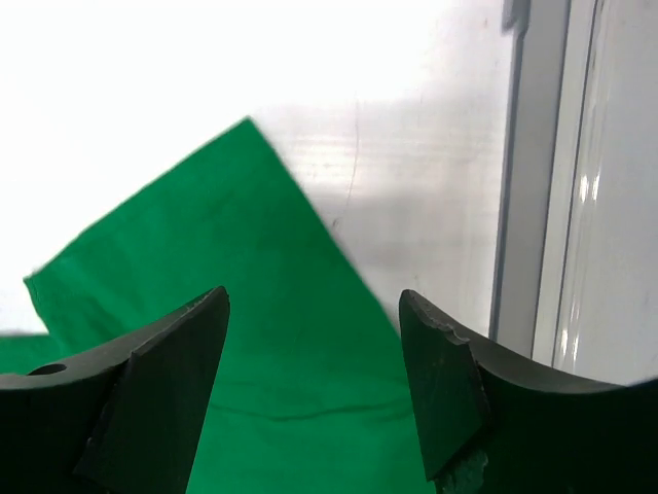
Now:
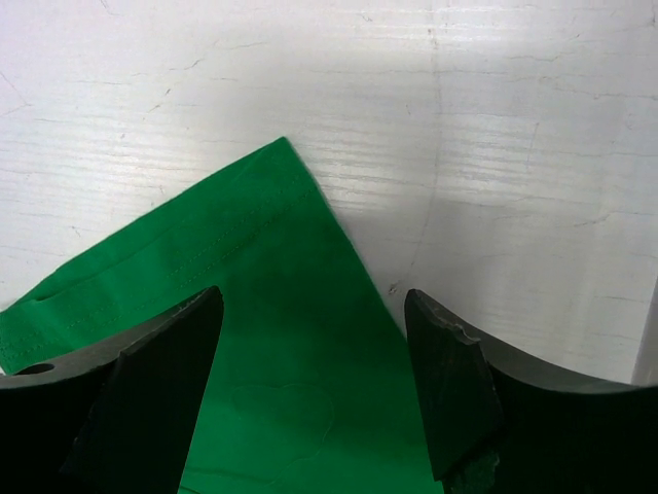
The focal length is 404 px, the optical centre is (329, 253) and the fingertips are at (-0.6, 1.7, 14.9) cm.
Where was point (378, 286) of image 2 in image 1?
[325, 222]
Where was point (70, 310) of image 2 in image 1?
[92, 264]
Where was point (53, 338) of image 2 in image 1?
[78, 290]
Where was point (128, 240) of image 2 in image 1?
[135, 205]
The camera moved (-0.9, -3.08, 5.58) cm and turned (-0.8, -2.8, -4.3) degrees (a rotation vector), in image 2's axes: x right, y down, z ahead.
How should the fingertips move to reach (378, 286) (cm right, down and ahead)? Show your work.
Same point in image 1: (325, 222)
Lens distortion: small
Corrected for the turn = (325, 222) rotated by (0.8, 2.8, 4.3) degrees = (347, 217)
Parallax in y = 217 - 286 = -69 px
Pixels from centre = 217 - 253 = -36 px
Depth = (focal length * move down - pixels from centre * move ahead) / parallax = (404 * (-3.08) - (-36) * 5.58) / (-69) = (-1244.32 - (-200.88)) / (-69) = -1043.44 / (-69) = 15.1 cm
Right of the camera = (x - centre x) * depth / focal length = (378 - 329) * 15.1 / 404 = 1.8 cm
Down from the camera = (y - centre y) * depth / focal length = (286 - 253) * 15.1 / 404 = 1.2 cm
From the fingertips = (right, down, depth) - fingertips = (1.8, 1.2, 15.1) - (-0.6, 1.7, 14.9) = (2.4, -0.5, 0.2) cm
Would the fingertips close on that exact spot? maybe
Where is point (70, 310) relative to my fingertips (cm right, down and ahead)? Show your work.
Same point in image 1: (92, 264)
Lens distortion: small
Corrected for the turn = (92, 264) rotated by (0.8, 2.8, 4.3) degrees = (118, 242)
Parallax in y = 242 - 310 = -68 px
Pixels from centre = 242 - 253 = -11 px
Depth = (focal length * move down - pixels from centre * move ahead) / parallax = (404 * (-3.08) - (-11) * 5.58) / (-68) = (-1244.32 - (-61.38)) / (-68) = -1182.94 / (-68) = 17.4 cm
Right of the camera: about -11.3 cm
Down from the camera: about 2.5 cm
From the fingertips = (right, down, depth) - fingertips = (-11.3, 2.5, 17.4) - (-0.6, 1.7, 14.9) = (-10.7, 0.8, 2.5) cm
Would the fingertips close on that exact spot? no
